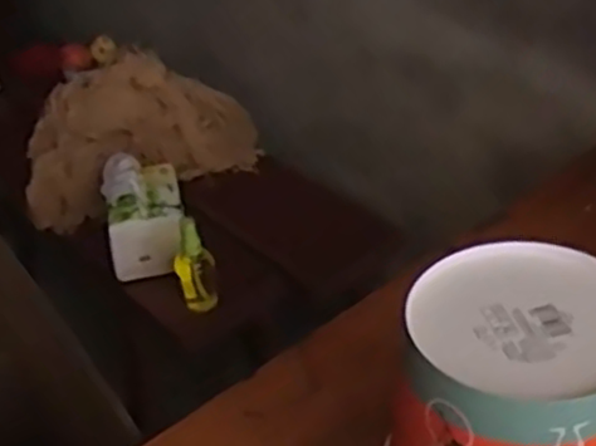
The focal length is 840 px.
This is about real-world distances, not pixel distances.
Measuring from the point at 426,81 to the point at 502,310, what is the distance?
826 millimetres

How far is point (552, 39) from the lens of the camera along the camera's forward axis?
1.096m

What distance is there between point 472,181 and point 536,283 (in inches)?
29.55

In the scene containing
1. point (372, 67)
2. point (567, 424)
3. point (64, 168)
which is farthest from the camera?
point (372, 67)

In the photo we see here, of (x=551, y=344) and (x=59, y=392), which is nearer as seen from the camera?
(x=551, y=344)

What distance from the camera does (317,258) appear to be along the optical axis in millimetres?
1255

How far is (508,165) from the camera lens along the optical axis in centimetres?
116.1

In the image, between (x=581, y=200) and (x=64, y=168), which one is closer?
(x=581, y=200)

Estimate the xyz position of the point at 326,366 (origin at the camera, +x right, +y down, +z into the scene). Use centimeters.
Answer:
(2.1, 10.6, 61.5)

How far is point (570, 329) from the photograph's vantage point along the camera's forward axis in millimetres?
444

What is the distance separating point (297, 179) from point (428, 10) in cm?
30.6

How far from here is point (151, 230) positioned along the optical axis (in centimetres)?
101.3

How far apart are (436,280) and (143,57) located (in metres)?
0.829

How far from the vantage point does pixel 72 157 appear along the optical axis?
1.162 meters

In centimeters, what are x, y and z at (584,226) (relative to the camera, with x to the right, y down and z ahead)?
(26.2, 0.3, 76.1)

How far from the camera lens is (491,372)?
421mm

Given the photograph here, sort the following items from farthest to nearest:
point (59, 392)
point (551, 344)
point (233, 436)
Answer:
1. point (59, 392)
2. point (233, 436)
3. point (551, 344)

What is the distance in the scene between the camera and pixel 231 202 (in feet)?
4.105

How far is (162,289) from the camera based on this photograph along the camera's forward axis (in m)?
1.070

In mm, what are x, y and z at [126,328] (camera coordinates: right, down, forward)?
(-224, 138, 1100)

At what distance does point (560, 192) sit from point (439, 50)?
476mm

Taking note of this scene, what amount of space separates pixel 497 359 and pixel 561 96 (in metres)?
0.749

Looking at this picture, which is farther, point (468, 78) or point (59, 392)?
point (468, 78)
